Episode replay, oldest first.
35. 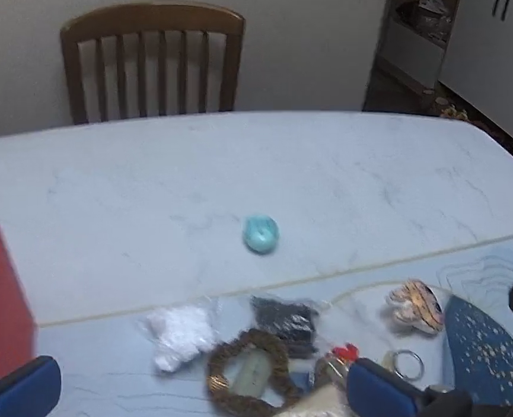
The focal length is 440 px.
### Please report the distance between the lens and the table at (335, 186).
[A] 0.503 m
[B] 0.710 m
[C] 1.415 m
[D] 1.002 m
A

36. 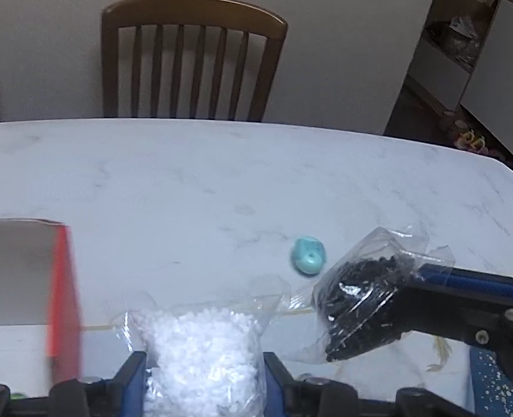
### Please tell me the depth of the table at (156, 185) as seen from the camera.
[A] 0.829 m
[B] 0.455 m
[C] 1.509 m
B

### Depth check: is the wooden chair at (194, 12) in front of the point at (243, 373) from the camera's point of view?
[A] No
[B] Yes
A

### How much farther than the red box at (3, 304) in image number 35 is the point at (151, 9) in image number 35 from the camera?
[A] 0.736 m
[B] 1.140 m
A

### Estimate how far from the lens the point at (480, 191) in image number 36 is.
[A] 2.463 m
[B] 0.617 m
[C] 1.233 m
B

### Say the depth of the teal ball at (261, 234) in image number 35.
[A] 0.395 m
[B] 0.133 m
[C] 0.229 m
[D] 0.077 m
A

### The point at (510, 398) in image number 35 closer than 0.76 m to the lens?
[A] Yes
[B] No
A

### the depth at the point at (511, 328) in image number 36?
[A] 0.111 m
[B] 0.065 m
A

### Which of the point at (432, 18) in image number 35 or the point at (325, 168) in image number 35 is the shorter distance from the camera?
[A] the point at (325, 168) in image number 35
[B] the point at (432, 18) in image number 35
A

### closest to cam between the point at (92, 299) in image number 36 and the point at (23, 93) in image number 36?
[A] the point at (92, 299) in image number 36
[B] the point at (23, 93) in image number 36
A

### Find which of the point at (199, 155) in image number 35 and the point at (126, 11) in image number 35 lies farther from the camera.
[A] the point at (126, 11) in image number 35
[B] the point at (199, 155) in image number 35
A

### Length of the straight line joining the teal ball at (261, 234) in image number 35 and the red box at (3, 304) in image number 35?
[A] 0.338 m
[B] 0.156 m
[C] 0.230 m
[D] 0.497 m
C

